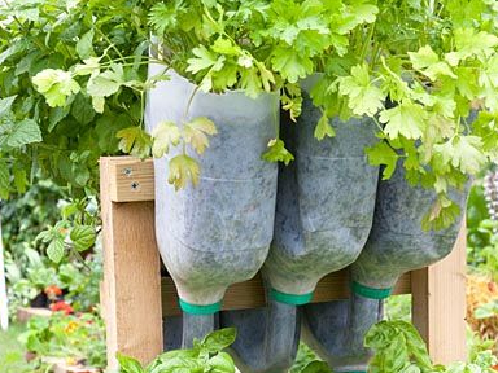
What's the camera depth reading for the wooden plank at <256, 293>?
About 1.57 meters.

